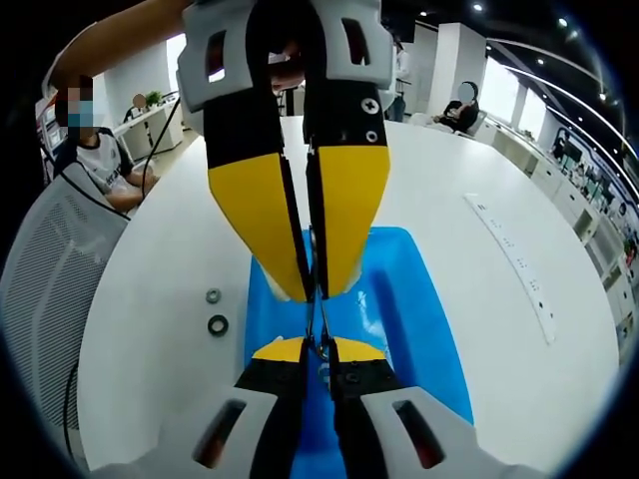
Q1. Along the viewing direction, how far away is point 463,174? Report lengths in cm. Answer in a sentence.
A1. Point 463,174 is at a depth of 37.6 cm.

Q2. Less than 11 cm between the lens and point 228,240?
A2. No.

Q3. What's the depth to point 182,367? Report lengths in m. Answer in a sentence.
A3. The distance from the camera to point 182,367 is 0.122 m.

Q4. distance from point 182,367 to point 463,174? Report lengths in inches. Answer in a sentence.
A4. A straight line from point 182,367 to point 463,174 would be 22.1 in long.

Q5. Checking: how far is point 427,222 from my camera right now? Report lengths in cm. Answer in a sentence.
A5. Point 427,222 sits 25.4 cm from the camera.

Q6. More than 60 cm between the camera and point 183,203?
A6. No.

